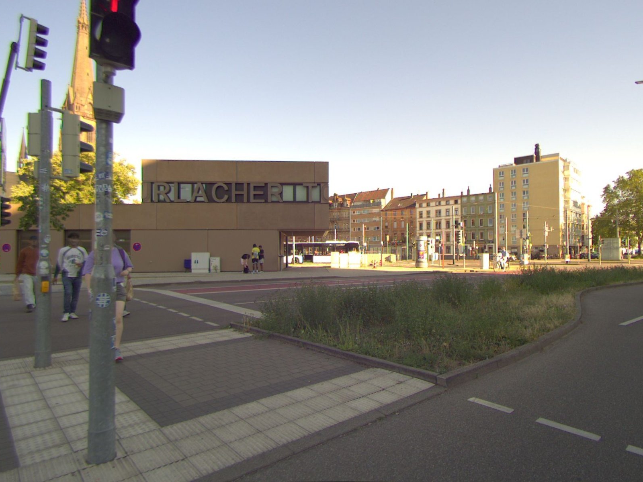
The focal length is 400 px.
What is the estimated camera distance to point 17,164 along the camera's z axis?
70168 millimetres

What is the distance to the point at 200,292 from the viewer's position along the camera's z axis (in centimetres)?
1316

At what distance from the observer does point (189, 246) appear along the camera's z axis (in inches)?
1099

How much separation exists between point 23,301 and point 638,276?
953 inches

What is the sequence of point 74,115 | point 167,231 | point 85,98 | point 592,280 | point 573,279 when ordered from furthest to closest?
1. point 167,231
2. point 592,280
3. point 573,279
4. point 74,115
5. point 85,98

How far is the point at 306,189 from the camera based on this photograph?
2850cm

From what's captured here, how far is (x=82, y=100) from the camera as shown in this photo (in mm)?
2773

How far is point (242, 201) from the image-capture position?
28.1 meters

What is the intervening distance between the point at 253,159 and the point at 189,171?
14.8 feet

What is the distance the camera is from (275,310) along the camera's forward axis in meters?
7.61

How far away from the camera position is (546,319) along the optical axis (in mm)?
7134

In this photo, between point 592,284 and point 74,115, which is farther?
point 592,284

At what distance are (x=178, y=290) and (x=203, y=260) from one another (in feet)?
46.1

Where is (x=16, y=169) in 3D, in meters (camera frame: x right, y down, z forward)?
(-51.81, -11.74, 70.60)

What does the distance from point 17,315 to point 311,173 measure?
21.3 m

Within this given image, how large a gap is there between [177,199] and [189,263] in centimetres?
441

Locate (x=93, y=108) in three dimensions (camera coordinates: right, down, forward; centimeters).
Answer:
(-153, -86, 276)

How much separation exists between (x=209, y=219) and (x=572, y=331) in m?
24.5

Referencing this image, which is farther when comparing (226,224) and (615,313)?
(226,224)

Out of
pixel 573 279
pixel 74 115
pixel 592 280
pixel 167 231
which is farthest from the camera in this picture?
pixel 167 231

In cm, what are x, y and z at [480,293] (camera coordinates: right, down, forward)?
(440, 140, 1069)

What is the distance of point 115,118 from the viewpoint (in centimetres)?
283
